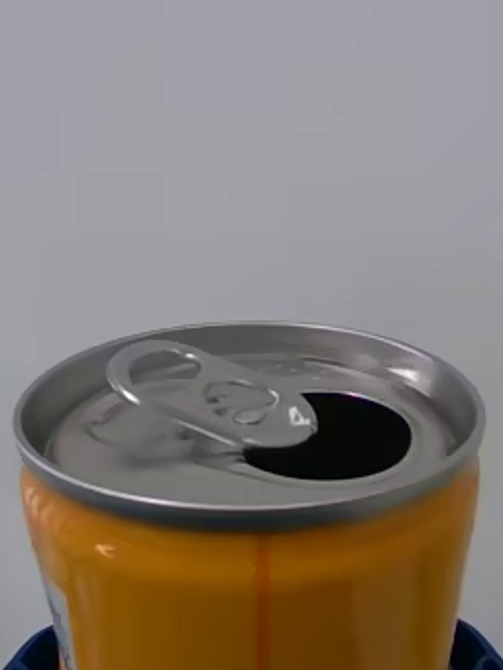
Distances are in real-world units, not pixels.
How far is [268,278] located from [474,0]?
159 millimetres

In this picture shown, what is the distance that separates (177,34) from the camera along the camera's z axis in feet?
1.255

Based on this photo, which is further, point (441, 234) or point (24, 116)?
point (24, 116)

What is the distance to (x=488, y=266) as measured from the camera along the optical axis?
1.113 ft

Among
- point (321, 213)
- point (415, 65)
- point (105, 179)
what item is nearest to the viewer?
point (415, 65)

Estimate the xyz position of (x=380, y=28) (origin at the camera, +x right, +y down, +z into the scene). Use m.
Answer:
(0.055, -0.130, 0.332)

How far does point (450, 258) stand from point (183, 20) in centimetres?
17.3

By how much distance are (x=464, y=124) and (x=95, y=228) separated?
222 millimetres

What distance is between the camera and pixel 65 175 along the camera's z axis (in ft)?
1.479

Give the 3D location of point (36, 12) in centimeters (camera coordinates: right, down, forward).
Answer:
(-11.7, -17.5, 42.4)

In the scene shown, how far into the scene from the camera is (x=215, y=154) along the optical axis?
0.393 m

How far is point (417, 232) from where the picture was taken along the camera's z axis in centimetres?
35.0

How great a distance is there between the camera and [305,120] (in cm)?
36.2

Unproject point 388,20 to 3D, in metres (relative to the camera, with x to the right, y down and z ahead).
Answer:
(0.058, -0.133, 0.329)

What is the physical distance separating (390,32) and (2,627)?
58.7 cm

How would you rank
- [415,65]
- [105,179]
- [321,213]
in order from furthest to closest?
[105,179], [321,213], [415,65]

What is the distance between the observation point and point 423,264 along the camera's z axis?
0.354 meters

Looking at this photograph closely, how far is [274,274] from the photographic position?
397 millimetres

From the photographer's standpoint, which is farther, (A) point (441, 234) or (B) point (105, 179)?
(B) point (105, 179)

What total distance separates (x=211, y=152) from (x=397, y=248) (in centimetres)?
10.9

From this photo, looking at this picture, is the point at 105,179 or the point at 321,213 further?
the point at 105,179

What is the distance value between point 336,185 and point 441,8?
0.087 m

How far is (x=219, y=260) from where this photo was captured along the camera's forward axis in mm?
412
